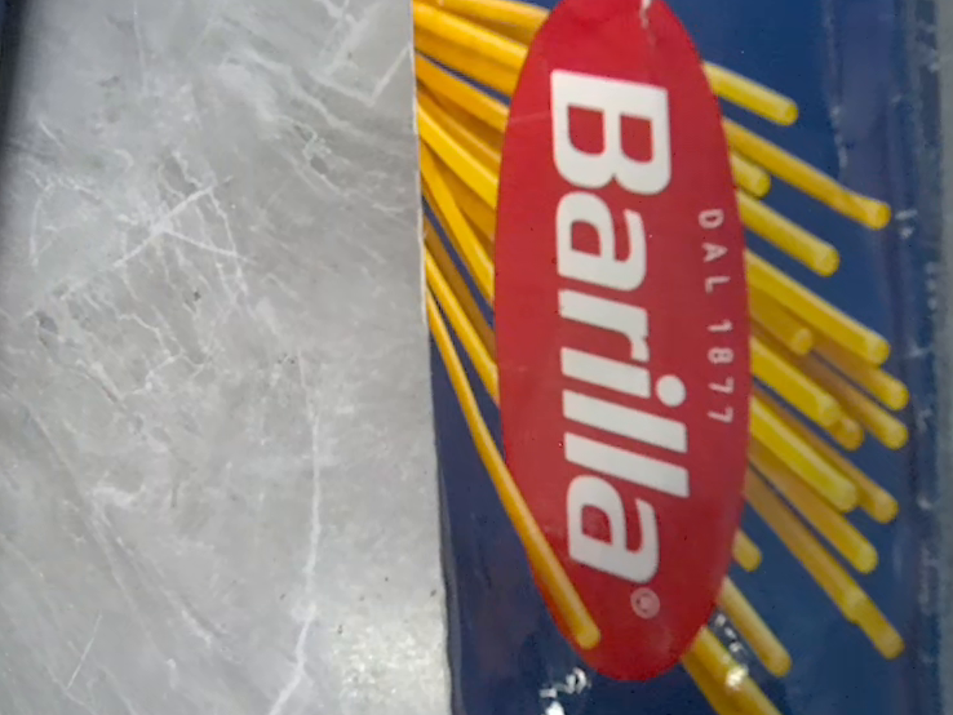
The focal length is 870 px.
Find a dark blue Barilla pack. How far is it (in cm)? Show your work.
Position in the image: (665, 287)
Endpoints: (436, 397), (936, 372)
Span in the image = √((936 − 436)² + (397 − 372)²) = 501 px
Real span ≈ 6.5 cm
Distance from the camera = focal length × real span / span in the image = 870 × 6.5 / 501 = 11.3 cm
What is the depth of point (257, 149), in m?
0.18
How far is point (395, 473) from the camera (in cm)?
17.2
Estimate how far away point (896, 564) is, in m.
0.11
